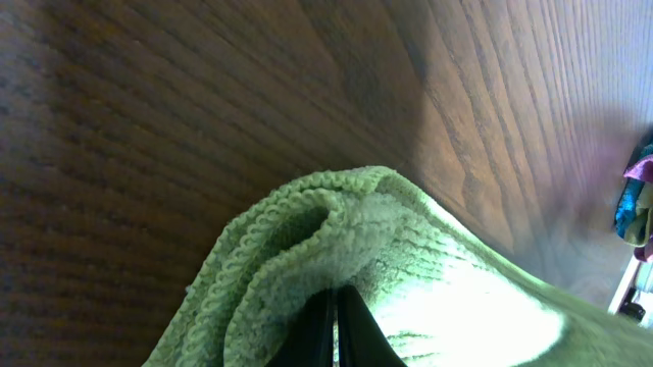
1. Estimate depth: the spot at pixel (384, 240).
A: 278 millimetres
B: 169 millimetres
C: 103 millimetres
C
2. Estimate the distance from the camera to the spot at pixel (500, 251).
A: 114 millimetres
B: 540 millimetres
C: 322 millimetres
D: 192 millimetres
D
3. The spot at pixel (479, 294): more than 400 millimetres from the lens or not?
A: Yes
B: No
B
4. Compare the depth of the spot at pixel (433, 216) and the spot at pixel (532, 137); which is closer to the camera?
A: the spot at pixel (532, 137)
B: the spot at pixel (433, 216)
B
